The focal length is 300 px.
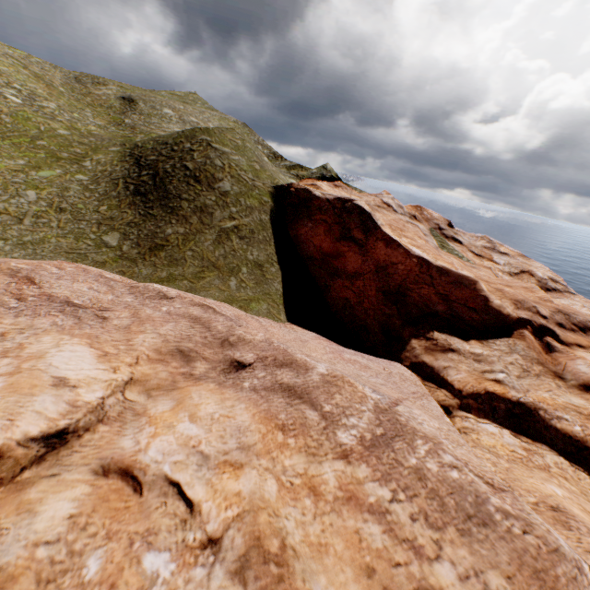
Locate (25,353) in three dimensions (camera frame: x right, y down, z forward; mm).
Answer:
(-11369, 2468, 12438)

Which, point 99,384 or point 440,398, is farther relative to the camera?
point 440,398

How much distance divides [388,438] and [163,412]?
9420 millimetres

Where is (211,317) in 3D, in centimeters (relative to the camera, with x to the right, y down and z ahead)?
(-499, 135, 1766)

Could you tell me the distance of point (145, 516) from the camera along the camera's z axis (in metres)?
9.36

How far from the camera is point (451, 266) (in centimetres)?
2461

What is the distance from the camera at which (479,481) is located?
430 inches

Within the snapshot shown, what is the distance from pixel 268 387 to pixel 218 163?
23.5 metres

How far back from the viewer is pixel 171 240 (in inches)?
921

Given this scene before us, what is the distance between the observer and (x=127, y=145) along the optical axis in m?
32.8

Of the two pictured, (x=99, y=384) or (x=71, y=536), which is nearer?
(x=71, y=536)

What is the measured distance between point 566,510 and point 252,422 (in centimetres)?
1347

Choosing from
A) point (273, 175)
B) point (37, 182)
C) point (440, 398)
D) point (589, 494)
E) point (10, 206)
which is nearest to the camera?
point (589, 494)

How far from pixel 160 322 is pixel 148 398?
14.8ft

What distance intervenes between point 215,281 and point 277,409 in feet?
41.6

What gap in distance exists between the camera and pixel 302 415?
12648 mm

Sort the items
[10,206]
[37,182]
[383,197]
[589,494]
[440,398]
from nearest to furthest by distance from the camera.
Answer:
[589,494] < [440,398] < [10,206] < [37,182] < [383,197]

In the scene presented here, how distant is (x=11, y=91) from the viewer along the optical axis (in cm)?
3494

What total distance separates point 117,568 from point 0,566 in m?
2.79

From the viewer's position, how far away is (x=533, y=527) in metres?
9.62

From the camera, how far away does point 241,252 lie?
25.4m

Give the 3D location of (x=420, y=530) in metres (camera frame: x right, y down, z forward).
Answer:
(4.07, 7.62, 9.55)

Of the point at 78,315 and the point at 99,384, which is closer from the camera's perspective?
the point at 99,384
